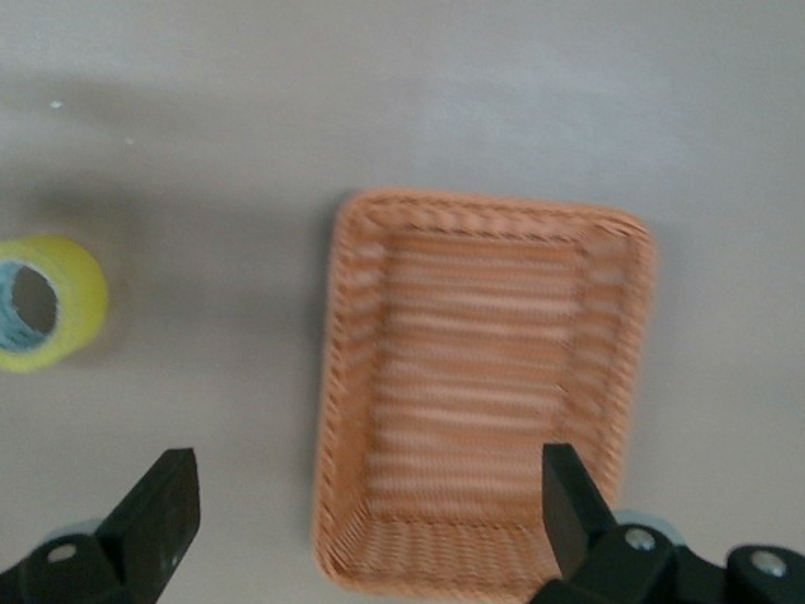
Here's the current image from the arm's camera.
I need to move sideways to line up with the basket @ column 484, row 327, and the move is eighty millimetres right.
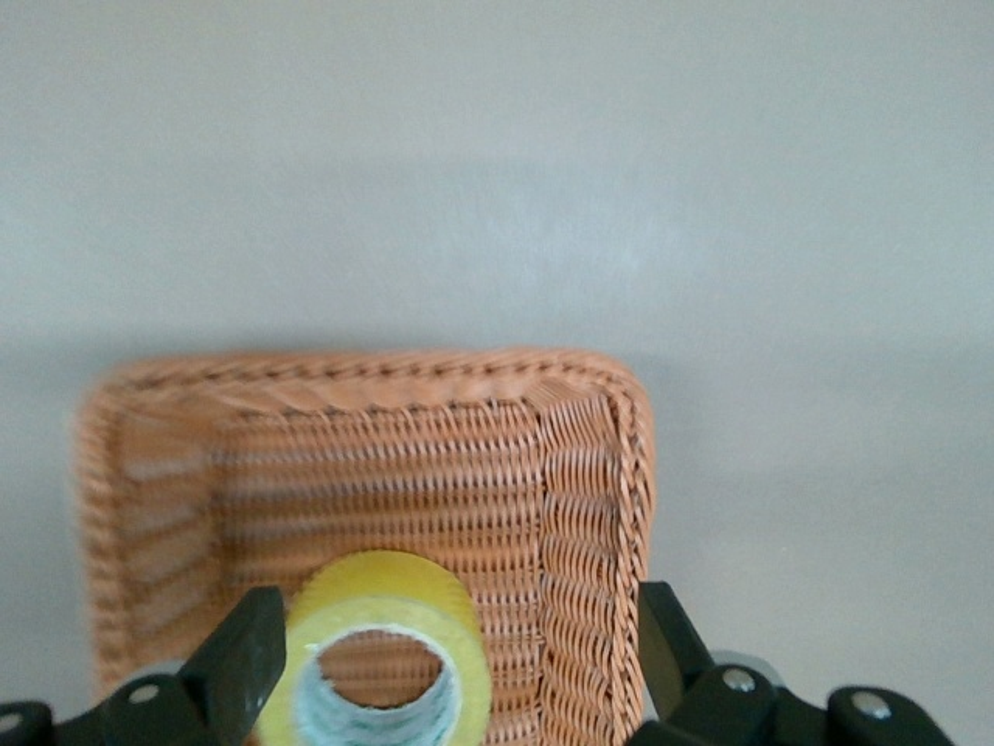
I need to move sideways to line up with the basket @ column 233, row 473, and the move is one hundred twenty-three millimetres left.
